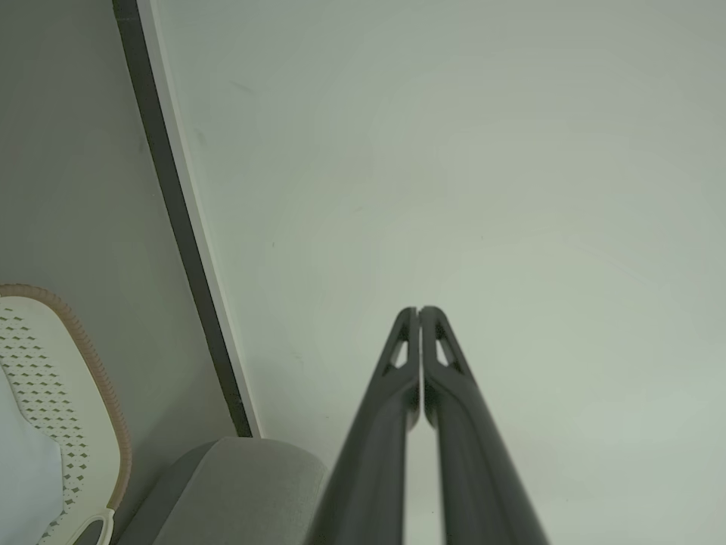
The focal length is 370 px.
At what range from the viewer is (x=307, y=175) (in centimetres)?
69.4

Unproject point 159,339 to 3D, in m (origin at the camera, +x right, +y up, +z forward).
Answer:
(-0.377, -0.126, 0.733)

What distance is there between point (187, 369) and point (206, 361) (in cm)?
6.2

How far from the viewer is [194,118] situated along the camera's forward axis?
68.5 cm

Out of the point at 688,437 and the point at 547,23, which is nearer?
the point at 547,23

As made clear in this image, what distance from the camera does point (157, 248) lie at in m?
0.732

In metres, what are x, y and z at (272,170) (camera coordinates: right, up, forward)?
(-0.160, 0.184, 0.701)

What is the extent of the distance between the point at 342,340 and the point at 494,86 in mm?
576

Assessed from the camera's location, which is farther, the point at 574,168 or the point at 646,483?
the point at 646,483

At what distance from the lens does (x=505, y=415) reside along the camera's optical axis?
84.6 centimetres

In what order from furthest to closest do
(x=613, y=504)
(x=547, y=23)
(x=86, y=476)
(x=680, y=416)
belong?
(x=613, y=504) → (x=680, y=416) → (x=547, y=23) → (x=86, y=476)

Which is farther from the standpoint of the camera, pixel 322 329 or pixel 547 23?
pixel 322 329

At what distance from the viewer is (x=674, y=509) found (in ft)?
2.943

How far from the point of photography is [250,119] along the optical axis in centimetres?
67.1

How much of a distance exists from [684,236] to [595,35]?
39.7 centimetres

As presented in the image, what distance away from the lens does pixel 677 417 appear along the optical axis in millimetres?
772

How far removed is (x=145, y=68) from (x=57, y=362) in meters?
0.494

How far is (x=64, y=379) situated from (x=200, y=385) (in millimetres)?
442

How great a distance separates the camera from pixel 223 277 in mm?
810

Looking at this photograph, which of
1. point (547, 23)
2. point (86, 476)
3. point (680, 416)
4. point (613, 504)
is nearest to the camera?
point (86, 476)

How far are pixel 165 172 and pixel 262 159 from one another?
18.6cm

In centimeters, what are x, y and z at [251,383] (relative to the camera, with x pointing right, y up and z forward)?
(-26.6, -26.9, 92.2)

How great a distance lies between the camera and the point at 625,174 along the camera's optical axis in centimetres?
59.7
